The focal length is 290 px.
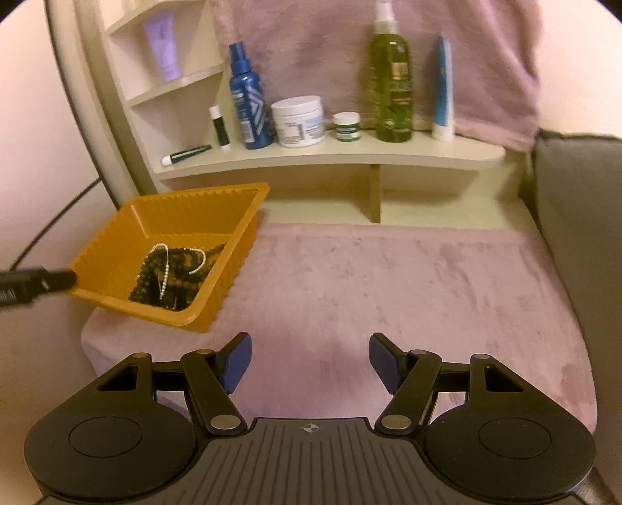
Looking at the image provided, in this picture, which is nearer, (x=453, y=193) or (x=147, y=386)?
(x=147, y=386)

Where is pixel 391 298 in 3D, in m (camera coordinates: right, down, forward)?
(0.078, 0.030, 0.277)

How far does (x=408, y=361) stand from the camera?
90mm

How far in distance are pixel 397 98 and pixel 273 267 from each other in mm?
243

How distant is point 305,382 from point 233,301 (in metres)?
0.124

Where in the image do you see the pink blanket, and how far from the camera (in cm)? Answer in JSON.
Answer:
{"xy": [387, 291], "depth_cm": 28.4}

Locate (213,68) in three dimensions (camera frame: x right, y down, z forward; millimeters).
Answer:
(-139, -280, 322)

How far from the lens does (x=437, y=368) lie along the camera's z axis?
7.9cm

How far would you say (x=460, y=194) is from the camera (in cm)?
39.6

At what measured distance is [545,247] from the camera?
0.934ft

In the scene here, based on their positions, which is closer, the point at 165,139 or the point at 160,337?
the point at 160,337

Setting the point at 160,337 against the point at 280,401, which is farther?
the point at 160,337

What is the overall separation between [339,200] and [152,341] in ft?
1.042

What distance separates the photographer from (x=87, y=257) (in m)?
0.331

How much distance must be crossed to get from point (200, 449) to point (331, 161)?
1.050 feet

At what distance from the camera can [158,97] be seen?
0.361 m

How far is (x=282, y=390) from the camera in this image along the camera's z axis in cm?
22.7

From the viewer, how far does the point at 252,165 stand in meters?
0.351
